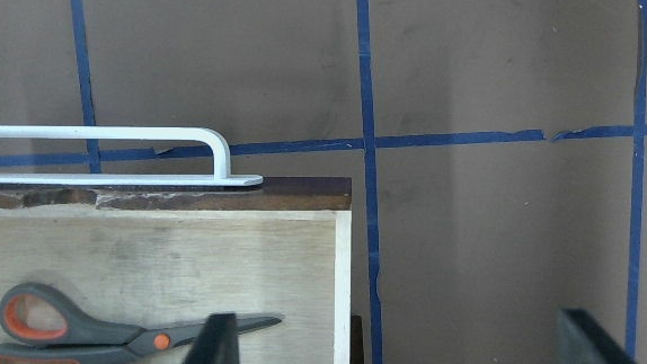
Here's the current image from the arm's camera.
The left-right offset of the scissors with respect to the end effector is 0.198 metres to the left.
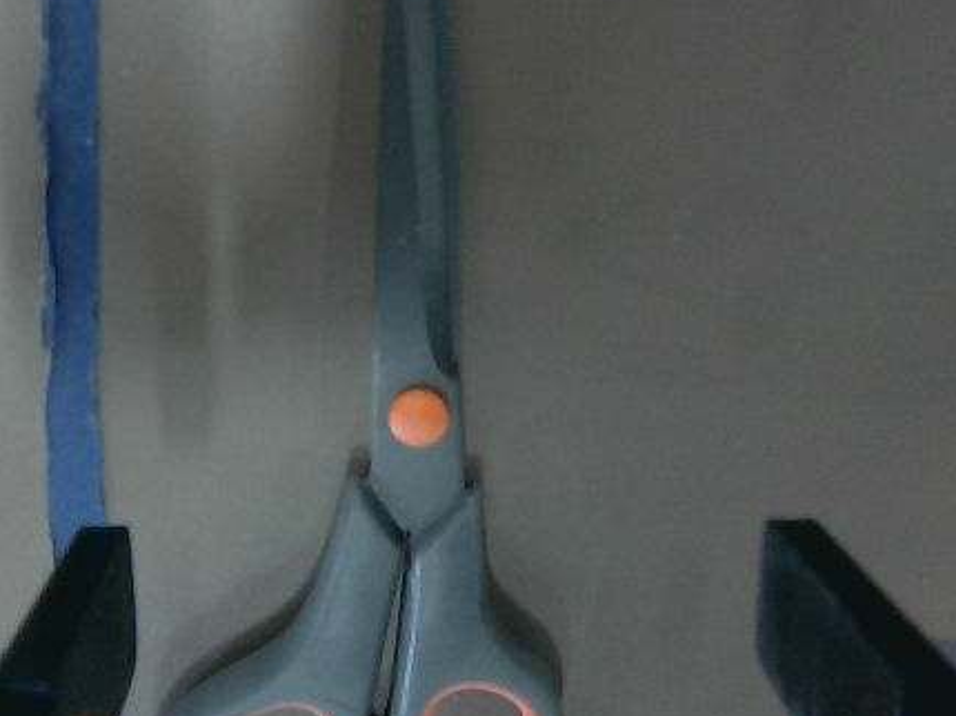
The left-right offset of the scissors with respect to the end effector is 0.004 metres to the left.
